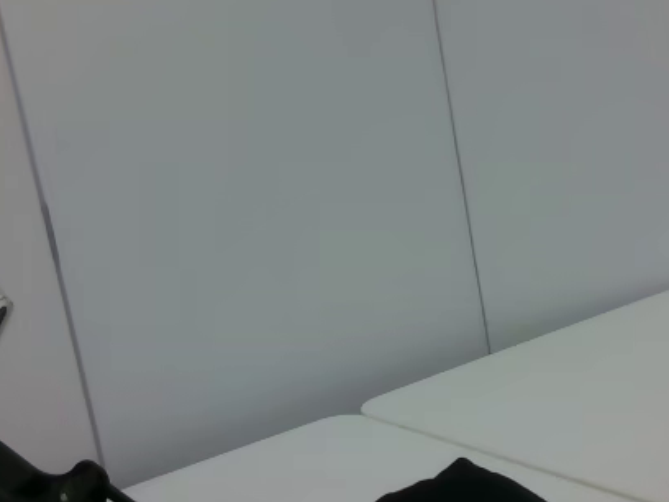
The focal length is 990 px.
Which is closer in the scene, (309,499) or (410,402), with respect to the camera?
(309,499)

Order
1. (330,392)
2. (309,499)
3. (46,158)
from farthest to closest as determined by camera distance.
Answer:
(330,392)
(46,158)
(309,499)

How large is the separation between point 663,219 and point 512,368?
30.2 centimetres

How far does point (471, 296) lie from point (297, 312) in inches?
7.41

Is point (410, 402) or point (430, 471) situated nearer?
point (430, 471)

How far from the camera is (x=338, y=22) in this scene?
0.890 meters

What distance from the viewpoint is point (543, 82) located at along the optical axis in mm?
995

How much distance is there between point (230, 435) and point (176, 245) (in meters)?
0.177

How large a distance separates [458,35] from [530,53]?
0.281ft

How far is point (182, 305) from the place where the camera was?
2.787 feet

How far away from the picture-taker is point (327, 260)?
90.7 centimetres

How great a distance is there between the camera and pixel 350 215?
0.913m

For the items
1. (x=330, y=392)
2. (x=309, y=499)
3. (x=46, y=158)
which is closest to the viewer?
(x=309, y=499)

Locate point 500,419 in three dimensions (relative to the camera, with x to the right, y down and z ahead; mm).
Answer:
(128, 130, 769)

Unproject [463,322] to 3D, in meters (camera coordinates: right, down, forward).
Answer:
(0.127, 0.070, 0.980)

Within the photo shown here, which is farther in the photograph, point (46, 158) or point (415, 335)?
point (415, 335)

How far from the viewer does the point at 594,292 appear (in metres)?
1.049

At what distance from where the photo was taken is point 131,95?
0.814 meters

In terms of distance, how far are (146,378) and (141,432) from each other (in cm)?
4.6

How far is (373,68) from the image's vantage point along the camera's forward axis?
0.910m

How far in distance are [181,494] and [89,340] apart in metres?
0.162

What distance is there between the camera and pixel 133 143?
818 millimetres

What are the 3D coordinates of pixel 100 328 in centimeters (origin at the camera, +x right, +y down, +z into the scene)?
(-19.3, 6.4, 82.0)
